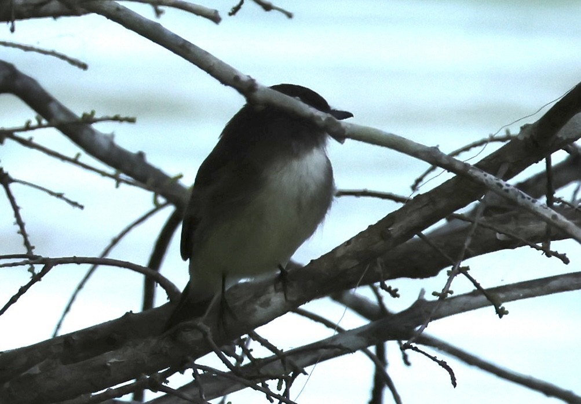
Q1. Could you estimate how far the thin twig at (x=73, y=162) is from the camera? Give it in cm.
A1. Approximately 57.2 centimeters.

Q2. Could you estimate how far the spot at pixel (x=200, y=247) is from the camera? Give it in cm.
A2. Approximately 66.9 centimeters.

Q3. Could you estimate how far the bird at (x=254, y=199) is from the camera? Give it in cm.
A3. Approximately 62.8 centimeters.

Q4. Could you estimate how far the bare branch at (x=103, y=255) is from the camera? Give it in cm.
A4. Approximately 65.1 centimeters.

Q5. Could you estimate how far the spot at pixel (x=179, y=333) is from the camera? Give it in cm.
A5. Approximately 55.3 centimeters.

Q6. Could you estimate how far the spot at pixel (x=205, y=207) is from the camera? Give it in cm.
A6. Approximately 65.5 centimeters.

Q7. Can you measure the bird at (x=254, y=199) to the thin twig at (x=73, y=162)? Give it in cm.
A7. It comes to 9.6 centimeters.

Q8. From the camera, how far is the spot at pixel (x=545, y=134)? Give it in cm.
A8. I'd say 50.1 centimeters.

